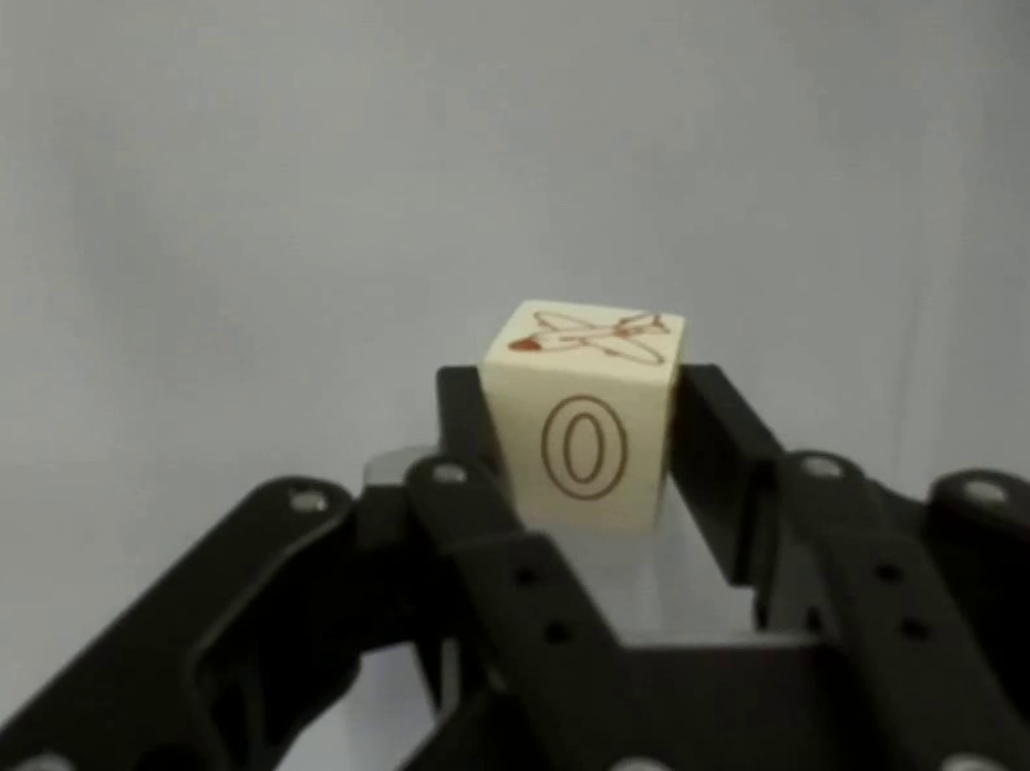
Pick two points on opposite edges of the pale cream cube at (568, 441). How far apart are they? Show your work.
Real span ≈ 4.0 cm
Edge pixels: (558, 525), (586, 304)
Span in pixels = √((586 − 558)² + (525 − 304)²) = 223 px
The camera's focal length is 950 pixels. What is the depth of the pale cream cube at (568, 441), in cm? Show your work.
Depth = focal length × real span / span in pixels = 950 × 4.0 / 223 = 17.0 cm
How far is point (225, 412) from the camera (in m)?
0.170
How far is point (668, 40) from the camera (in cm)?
23.0
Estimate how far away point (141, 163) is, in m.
0.148
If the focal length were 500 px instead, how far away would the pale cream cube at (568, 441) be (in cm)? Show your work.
Depth = focal length × real span / span in pixels = 500 × 4.0 / 223 = 9.0 cm
